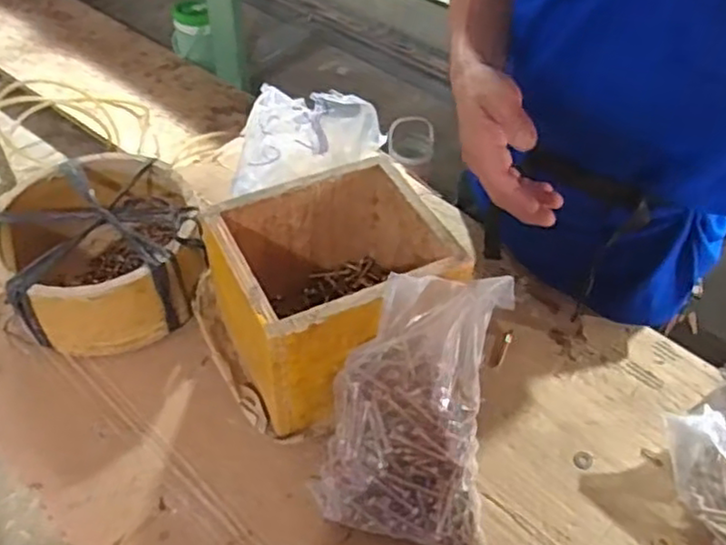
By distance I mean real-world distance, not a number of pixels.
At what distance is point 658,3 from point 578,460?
0.44 m

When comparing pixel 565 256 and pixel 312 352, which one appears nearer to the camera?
pixel 312 352

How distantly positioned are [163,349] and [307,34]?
2067 mm

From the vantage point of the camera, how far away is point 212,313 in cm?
78.2

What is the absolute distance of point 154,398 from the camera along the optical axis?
721 mm

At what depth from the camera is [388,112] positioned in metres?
2.62

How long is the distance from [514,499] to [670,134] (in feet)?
1.25

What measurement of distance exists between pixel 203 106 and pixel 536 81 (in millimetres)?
1907

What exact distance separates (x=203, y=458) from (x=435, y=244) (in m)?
0.32

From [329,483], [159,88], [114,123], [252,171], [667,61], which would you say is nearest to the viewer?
[667,61]

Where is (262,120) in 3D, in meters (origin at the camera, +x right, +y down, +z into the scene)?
(-0.130, -0.197, 0.868)

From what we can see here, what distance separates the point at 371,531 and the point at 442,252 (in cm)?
26.7

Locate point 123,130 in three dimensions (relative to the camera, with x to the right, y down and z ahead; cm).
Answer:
(-76.9, -45.7, 216.6)

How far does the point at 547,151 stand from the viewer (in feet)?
2.30

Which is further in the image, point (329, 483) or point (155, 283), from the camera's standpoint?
point (155, 283)

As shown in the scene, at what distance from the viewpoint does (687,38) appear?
54.7 cm

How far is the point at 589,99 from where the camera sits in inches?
24.90

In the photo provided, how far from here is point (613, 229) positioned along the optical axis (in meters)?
0.70

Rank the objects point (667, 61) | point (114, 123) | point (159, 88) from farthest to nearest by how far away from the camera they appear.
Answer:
point (159, 88), point (114, 123), point (667, 61)

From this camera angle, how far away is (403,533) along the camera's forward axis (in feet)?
1.95

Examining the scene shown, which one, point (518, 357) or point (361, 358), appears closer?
point (361, 358)

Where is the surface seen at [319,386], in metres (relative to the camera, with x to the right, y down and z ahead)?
(-0.042, 0.111, 0.651)

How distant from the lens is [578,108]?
647 mm
